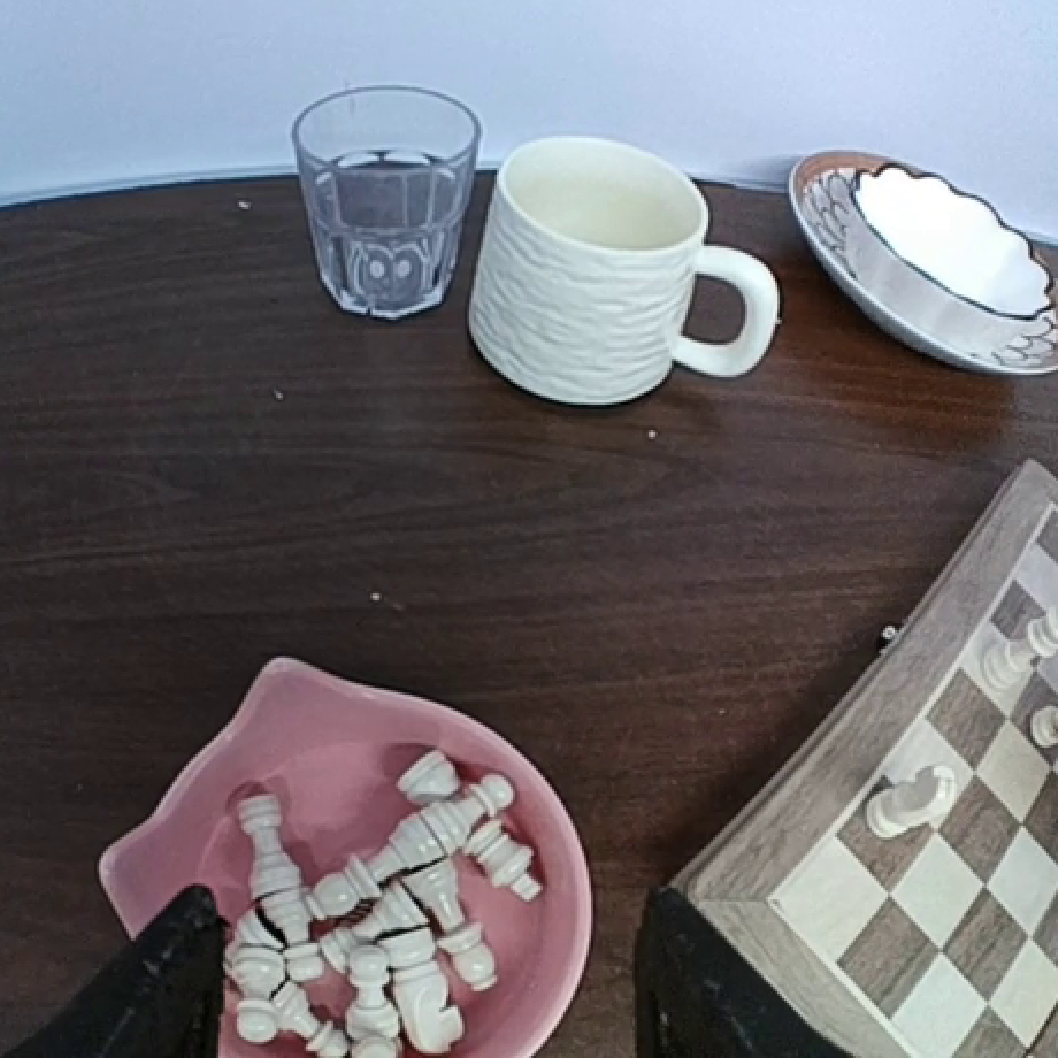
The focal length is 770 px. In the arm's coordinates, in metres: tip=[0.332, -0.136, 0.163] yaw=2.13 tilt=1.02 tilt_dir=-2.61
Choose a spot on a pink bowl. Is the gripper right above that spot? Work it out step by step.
Pink bowl: at (323, 741)
Spot straight below the gripper: (413, 963)
Gap right in the picture ~ -0.030 m
Gap up in the picture ~ 0.069 m
Picture right, in the arm's axes = (cos(yaw), sin(yaw)) = (cos(2.13), sin(2.13)) = (-0.531, 0.848)
Picture up, in the arm's axes = (-sin(yaw), cos(yaw)) = (-0.848, -0.531)
Move = gap right * picture right + gap up * picture up = -0.030 * (-0.531, 0.848) + 0.069 * (-0.848, -0.531) = (-0.043, -0.062) m
Target = tip + move = (0.332, -0.136) + (-0.043, -0.062) = (0.289, -0.198) m
Distance to move = sqrt((-0.043)**2 + (-0.062)**2) = 0.075 m
Lined up (within 0.02 m)? 0.075 >= 0.02, so no
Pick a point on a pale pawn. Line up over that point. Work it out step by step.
Pale pawn: at (502, 856)
Spot straight below the gripper: (413, 963)
Gap right in the picture ~ 0.026 m
Gap up in the picture ~ 0.032 m
Picture right, in the arm's axes = (cos(yaw), sin(yaw)) = (cos(2.13), sin(2.13)) = (-0.531, 0.848)
Picture up, in the arm's axes = (-sin(yaw), cos(yaw)) = (-0.848, -0.531)
Move = gap right * picture right + gap up * picture up = 0.026 * (-0.531, 0.848) + 0.032 * (-0.848, -0.531) = (-0.041, 0.005) m
Target = tip + move = (0.332, -0.136) + (-0.041, 0.005) = (0.291, -0.131) m
Distance to move = sqrt((-0.041)**2 + 0.005**2) = 0.041 m
Lined up to begin with (within 0.02 m)? 0.041 >= 0.02, so no
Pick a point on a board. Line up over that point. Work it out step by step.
Board: at (978, 932)
Spot straight below the gripper: (413, 963)
Gap right in the picture ~ 0.192 m
Gap up in the picture ~ -0.013 m, ignoring height (the point only appears above the landing spot because of the viewpoint)
Picture right, in the arm's axes = (cos(yaw), sin(yaw)) = (cos(2.13), sin(2.13)) = (-0.531, 0.848)
Picture up, in the arm's axes = (-sin(yaw), cos(yaw)) = (-0.848, -0.531)
Move = gap right * picture right + gap up * picture up = 0.192 * (-0.531, 0.848) + (-0.013) * (-0.848, -0.531) = (-0.091, 0.170) m
Target = tip + move = (0.332, -0.136) + (-0.091, 0.170) = (0.241, 0.034) m
Distance to move = sqrt((-0.091)**2 + 0.170**2) = 0.193 m
Lined up to begin with (within 0.02 m)? 0.193 >= 0.02, so no
